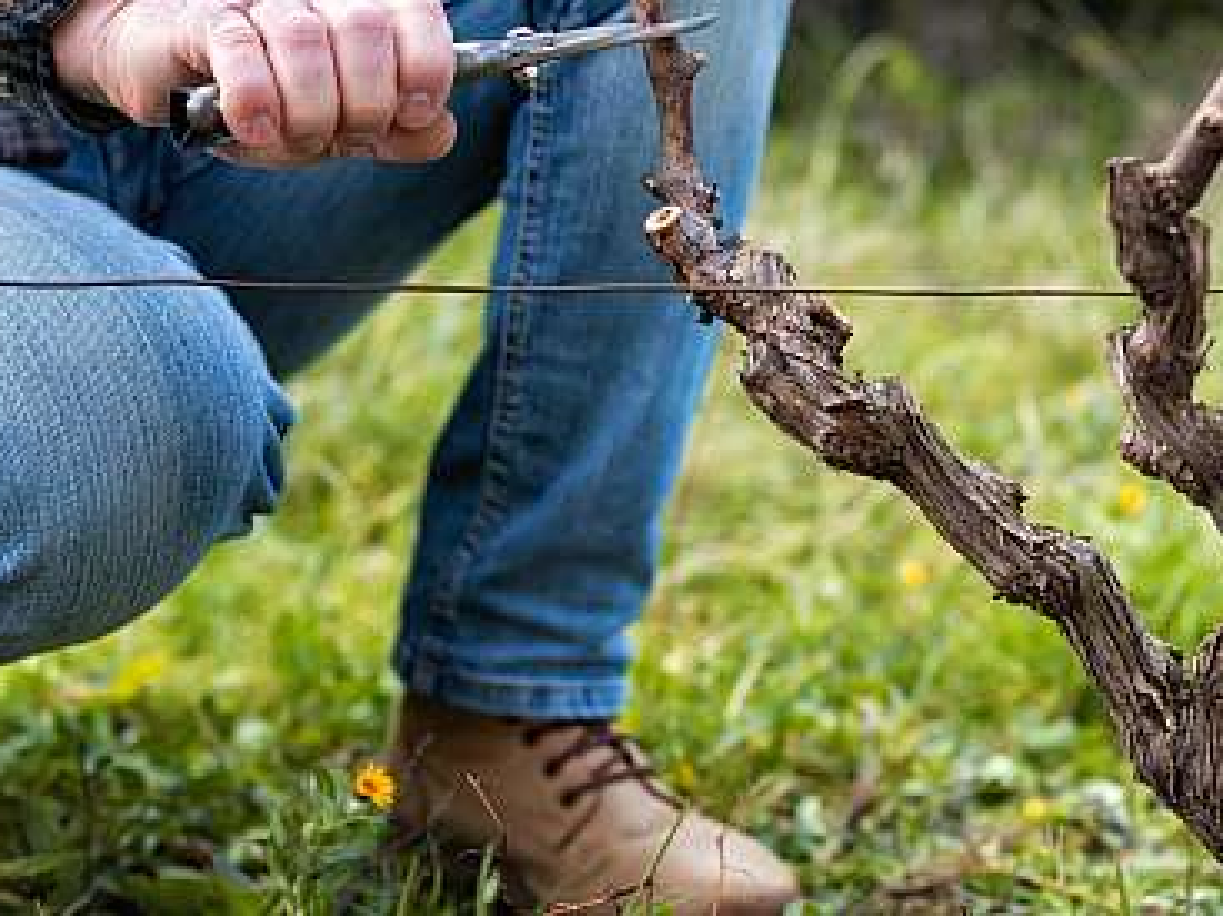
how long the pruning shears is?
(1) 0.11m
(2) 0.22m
2
